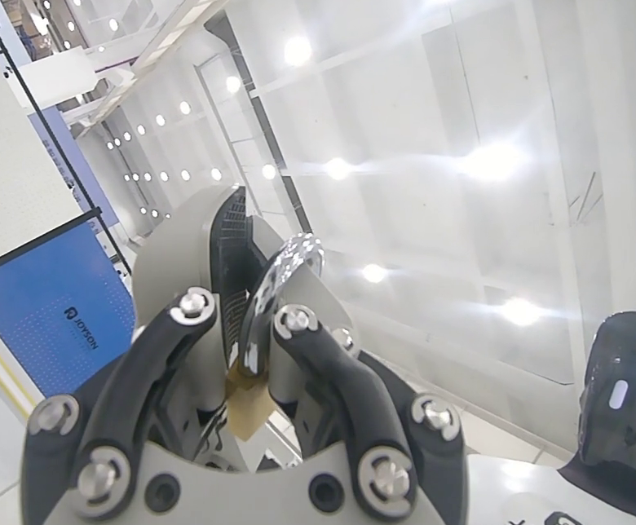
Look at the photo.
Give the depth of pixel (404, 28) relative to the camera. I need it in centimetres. 410.3
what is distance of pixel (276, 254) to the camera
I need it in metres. 0.117
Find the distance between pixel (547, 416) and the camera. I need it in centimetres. 587.6
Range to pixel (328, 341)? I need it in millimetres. 93
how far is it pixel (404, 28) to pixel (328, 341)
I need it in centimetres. 482.6
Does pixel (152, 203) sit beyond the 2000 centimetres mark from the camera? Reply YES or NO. NO.
